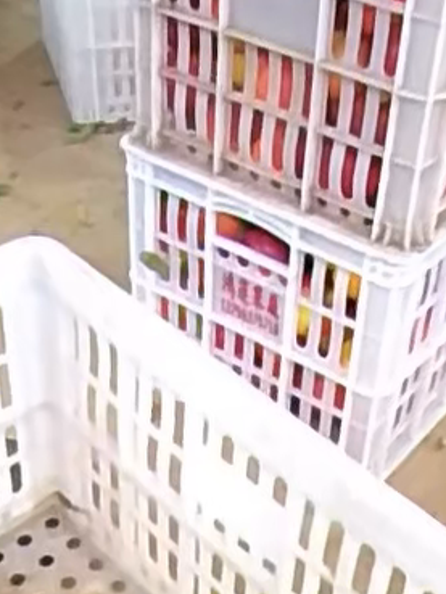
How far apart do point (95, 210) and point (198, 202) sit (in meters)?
0.54

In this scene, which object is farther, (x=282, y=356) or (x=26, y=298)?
(x=282, y=356)

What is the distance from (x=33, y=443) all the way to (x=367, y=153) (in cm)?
39.6

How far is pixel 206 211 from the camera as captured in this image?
1.02 metres

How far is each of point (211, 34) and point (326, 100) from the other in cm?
13.2

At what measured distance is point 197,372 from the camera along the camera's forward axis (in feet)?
2.45

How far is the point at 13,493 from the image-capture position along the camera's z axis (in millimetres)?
925

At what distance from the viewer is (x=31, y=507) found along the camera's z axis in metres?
0.94

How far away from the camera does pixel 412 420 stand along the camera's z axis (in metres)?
1.10

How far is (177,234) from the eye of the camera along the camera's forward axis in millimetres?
1070

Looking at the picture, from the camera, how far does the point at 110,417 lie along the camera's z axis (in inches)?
32.09

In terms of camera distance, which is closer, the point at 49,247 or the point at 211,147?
the point at 49,247

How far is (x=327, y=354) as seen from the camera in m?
1.00

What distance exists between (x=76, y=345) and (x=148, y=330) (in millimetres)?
86

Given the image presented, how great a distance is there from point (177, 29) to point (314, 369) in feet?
1.17

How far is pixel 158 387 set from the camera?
0.77 metres

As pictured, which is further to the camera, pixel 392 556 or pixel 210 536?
pixel 210 536

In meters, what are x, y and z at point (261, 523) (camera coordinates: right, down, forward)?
(0.028, 0.165, 0.716)

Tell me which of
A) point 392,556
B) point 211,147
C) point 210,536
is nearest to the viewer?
point 392,556

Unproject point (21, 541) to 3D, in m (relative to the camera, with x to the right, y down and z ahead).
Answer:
(-0.185, 0.227, 0.936)

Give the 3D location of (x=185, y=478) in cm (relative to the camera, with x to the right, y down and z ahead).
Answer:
(-2.9, 14.2, 77.8)

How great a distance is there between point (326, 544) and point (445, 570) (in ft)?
0.32

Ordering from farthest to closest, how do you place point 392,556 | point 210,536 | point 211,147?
point 211,147, point 210,536, point 392,556
